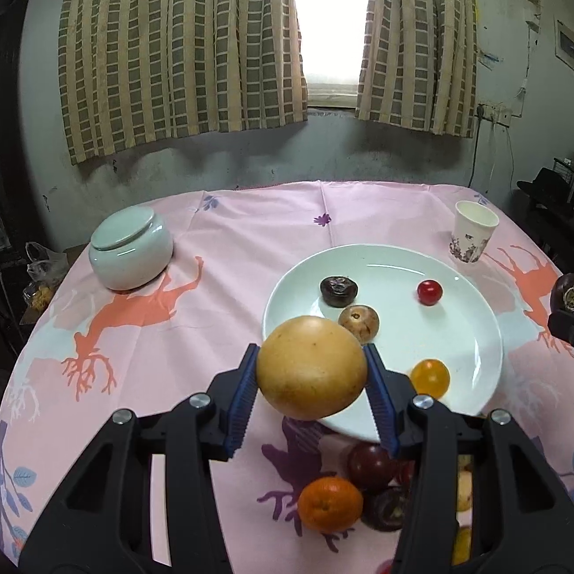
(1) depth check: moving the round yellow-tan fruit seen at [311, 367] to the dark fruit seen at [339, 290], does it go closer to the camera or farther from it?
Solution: Farther
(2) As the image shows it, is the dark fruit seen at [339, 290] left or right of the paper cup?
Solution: Left
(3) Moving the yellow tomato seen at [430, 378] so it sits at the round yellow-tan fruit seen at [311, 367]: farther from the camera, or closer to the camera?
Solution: Closer
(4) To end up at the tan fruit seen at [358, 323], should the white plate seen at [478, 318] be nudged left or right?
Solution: Left
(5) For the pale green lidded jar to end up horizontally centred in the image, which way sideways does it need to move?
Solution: Right
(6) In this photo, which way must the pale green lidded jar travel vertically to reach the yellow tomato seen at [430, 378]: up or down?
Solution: Down
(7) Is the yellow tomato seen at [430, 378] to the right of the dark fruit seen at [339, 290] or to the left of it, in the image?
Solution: Right
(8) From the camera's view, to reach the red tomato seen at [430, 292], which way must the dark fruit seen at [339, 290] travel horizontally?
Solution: Right
